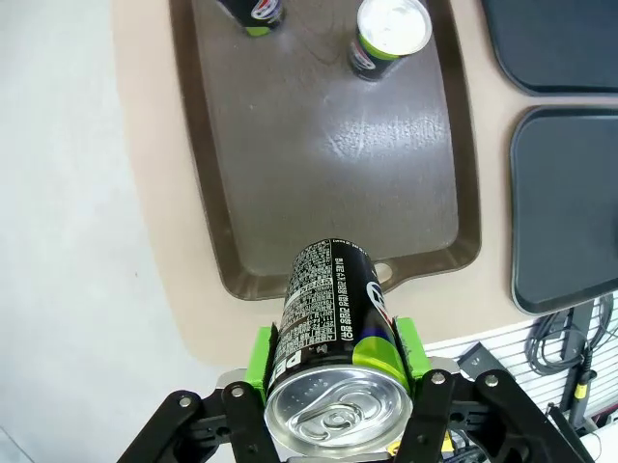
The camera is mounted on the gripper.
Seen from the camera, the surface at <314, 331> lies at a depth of 4.7 in.
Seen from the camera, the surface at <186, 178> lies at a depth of 14.7 in.
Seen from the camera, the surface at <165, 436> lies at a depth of 3.3 in.
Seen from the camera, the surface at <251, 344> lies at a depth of 17.1 in.
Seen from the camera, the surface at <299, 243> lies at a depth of 15.1 in.
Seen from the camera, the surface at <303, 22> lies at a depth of 12.3 in.
